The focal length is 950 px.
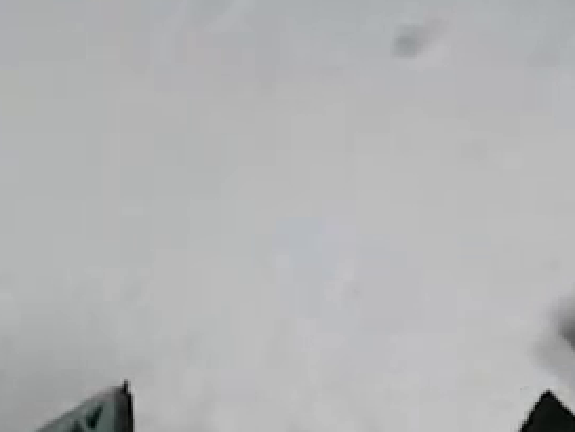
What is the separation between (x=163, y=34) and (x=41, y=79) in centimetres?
5.3

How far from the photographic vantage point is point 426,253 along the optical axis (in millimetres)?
313

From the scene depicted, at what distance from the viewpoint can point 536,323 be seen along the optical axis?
0.303 metres

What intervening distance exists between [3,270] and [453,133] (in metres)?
0.171

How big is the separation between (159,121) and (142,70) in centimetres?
2.7

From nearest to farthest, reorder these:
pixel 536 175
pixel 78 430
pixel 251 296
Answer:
pixel 78 430
pixel 251 296
pixel 536 175

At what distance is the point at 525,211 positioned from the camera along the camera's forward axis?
33.5cm

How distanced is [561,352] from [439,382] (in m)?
0.042

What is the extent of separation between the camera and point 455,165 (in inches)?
13.51

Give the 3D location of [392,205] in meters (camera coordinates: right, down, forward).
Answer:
(0.035, -0.003, 0.324)

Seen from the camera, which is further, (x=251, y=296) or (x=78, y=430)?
(x=251, y=296)

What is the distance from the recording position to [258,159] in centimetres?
32.6

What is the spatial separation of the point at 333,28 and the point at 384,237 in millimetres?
107

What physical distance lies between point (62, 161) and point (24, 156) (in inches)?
0.49

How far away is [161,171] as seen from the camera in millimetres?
313

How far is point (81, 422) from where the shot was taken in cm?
11.3

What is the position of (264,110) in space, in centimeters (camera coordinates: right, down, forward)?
(-0.8, -3.8, 34.3)

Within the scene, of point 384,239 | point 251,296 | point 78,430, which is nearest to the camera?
point 78,430

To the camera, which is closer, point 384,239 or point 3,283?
point 3,283

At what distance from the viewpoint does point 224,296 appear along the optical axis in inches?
11.21

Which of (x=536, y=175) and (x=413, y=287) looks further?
(x=536, y=175)

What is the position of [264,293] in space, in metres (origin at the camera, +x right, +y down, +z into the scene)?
(-0.007, 0.024, 0.288)

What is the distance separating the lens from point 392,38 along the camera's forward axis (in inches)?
15.13
